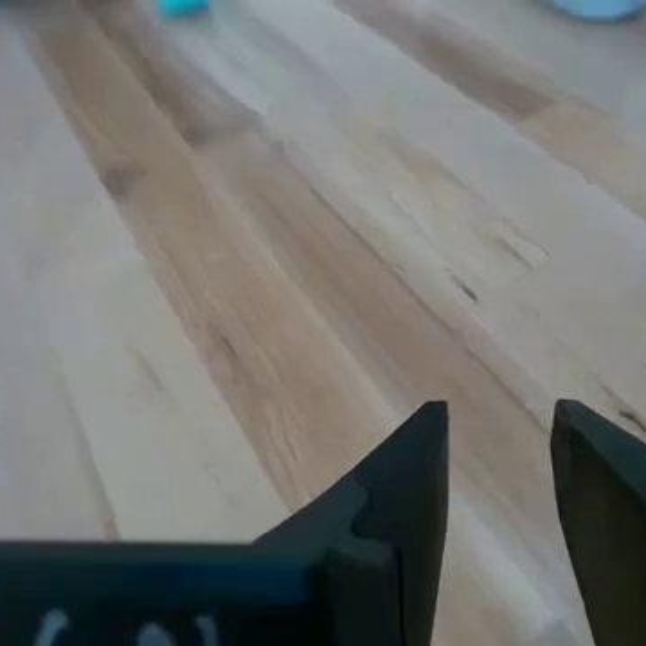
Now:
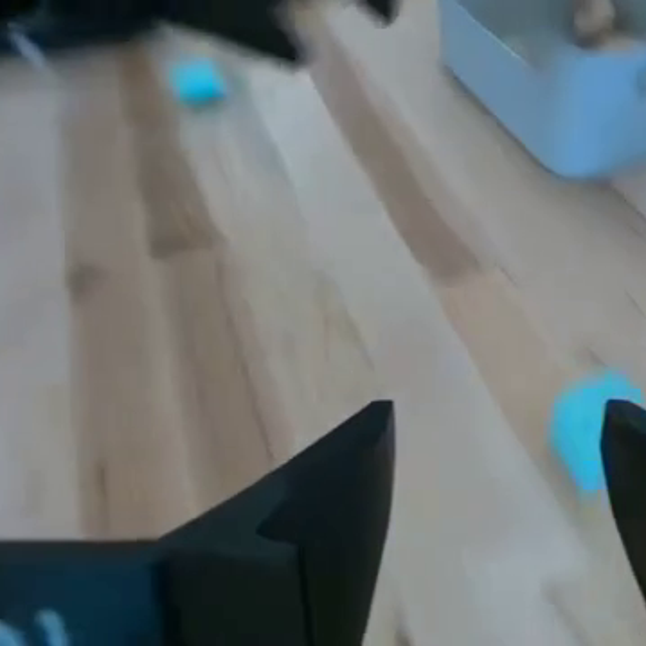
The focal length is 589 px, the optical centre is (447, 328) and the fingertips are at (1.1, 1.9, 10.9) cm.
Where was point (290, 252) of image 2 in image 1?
[342, 117]
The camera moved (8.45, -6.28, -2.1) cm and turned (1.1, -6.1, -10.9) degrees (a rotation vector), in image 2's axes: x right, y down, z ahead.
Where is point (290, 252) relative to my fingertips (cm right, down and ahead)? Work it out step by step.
In image 1: (342, 117)
Lens distortion: small
Without the rotation = (342, 117) rotated by (-1.1, 6.1, 10.9) degrees = (446, 122)
Parallax in x = 446 - 290 = 156 px
Pixels from centre = 446 - 447 = -1 px
Depth = (focal length * move right - pixels from centre * move ahead) / parallax = (589 * 8.45 - (-1) * (-2.1)) / 156 = (4977.05 - 2.1) / 156 = 4974.95 / 156 = 31.9 cm
Right of the camera = (x - centre x) * depth / focal length = (290 - 447) * 31.9 / 589 = -8.5 cm
Down from the camera = (y - centre y) * depth / focal length = (252 - 328) * 31.9 / 589 = -4.1 cm
From the fingertips = (right, down, depth) - fingertips = (-8.5, -4.1, 31.9) - (1.1, 1.9, 10.9) = (-9.6, -6.0, 21.0) cm
Is that point where the fingertips would close? no
